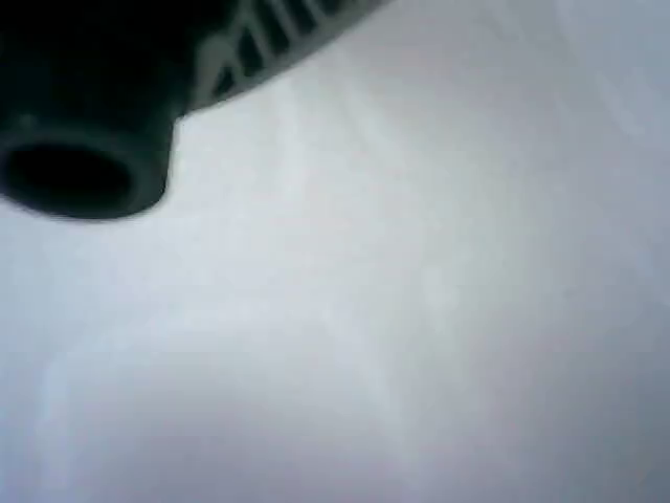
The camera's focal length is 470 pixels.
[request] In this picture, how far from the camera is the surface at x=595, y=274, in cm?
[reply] 20 cm.
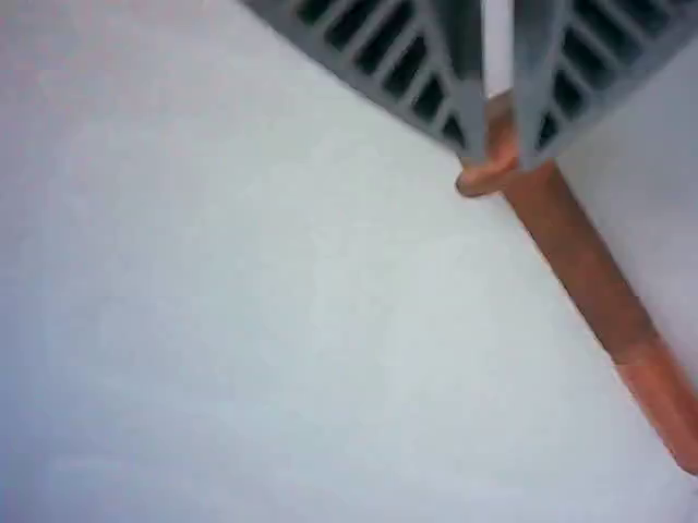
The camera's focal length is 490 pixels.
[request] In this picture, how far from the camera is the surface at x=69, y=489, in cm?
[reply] 15 cm.
